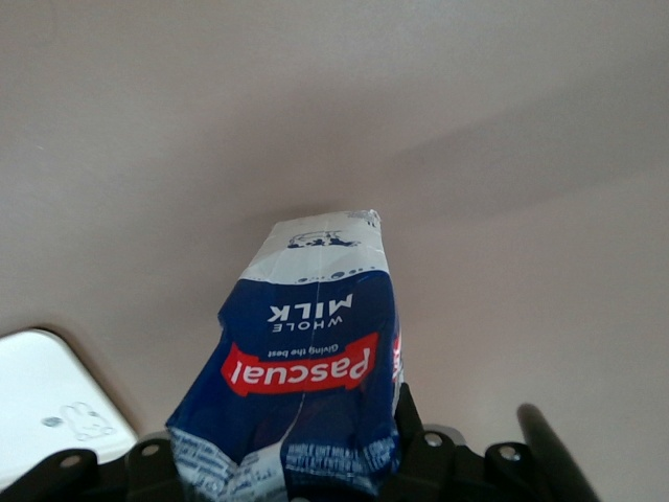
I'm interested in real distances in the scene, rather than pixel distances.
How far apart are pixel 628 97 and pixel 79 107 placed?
0.484 meters

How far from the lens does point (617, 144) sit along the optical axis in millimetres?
359

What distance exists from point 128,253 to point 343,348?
37.2 centimetres

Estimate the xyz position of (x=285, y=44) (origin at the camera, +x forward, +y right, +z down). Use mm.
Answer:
(336, -43, -174)

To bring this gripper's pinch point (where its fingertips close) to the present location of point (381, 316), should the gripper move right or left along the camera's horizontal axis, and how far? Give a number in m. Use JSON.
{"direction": "right", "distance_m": 0.027}

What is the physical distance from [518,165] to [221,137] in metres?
0.276

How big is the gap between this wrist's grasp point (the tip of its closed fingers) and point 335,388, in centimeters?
5.0

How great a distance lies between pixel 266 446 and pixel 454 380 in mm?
427

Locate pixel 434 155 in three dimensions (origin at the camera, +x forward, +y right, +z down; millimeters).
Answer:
(370, 89, -89)

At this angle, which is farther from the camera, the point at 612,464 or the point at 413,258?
the point at 612,464

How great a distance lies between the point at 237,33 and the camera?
0.334 metres

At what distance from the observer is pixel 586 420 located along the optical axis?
1.657 feet

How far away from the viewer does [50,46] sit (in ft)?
1.131

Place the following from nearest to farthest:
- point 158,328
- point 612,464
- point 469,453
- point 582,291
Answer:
point 469,453 < point 582,291 < point 158,328 < point 612,464

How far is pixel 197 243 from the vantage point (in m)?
0.420

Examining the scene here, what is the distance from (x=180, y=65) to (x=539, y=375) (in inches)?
19.82

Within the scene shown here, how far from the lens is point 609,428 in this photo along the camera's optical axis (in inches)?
20.03

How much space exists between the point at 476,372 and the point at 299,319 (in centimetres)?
38.9

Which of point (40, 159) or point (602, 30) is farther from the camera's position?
point (40, 159)

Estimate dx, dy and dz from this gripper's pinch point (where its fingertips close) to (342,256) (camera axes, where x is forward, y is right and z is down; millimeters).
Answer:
(32, 13, -58)

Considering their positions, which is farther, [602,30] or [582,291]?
[582,291]

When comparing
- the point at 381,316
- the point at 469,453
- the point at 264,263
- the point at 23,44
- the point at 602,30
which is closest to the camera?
the point at 469,453

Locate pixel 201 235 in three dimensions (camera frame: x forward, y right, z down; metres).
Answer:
(0.417, -0.140, -0.017)

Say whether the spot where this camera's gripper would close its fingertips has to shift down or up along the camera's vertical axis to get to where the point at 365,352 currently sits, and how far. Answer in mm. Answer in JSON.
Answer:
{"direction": "up", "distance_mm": 27}

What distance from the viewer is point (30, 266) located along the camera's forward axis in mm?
441

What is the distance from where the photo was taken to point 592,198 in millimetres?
381

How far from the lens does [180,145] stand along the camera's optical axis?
377 mm
